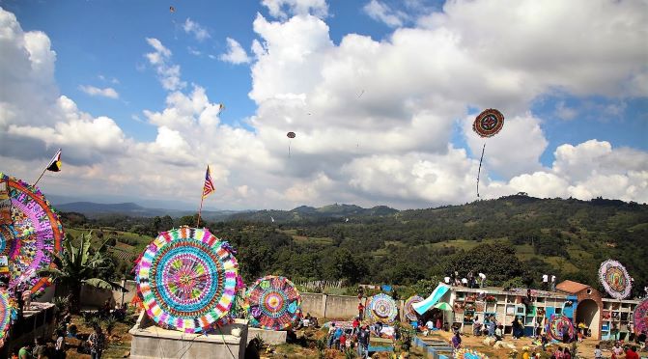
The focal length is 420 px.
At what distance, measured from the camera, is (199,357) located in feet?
43.3

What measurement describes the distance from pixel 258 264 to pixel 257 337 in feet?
188

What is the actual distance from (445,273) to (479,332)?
47.3 meters

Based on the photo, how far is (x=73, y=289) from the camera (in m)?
24.1

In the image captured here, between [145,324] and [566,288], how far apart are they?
1140 inches

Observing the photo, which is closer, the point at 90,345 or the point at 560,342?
the point at 90,345

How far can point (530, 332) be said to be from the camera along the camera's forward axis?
93.9 ft

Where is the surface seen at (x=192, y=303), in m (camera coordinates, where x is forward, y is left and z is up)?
(13.59, 4.20, -3.97)

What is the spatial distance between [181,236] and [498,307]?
23065 millimetres

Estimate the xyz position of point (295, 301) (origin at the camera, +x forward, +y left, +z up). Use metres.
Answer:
(24.20, 1.60, -6.96)

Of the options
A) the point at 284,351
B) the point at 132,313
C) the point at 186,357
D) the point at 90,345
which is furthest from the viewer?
the point at 132,313

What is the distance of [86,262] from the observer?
2434cm

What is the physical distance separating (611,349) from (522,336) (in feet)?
16.1

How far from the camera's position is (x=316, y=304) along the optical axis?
33500 mm

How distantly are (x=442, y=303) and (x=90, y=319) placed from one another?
68.6ft

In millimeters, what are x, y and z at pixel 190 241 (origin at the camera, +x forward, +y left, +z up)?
(13797, 4330, -2024)

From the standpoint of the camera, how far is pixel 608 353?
82.3 feet

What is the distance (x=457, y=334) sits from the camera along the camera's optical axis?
22594mm

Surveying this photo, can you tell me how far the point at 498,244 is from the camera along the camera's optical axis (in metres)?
73.8

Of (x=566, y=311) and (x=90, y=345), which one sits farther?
(x=566, y=311)

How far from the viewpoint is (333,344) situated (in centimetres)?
2336

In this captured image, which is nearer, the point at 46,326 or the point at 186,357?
the point at 186,357

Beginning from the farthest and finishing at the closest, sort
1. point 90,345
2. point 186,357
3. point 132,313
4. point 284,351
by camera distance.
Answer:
point 132,313
point 284,351
point 90,345
point 186,357
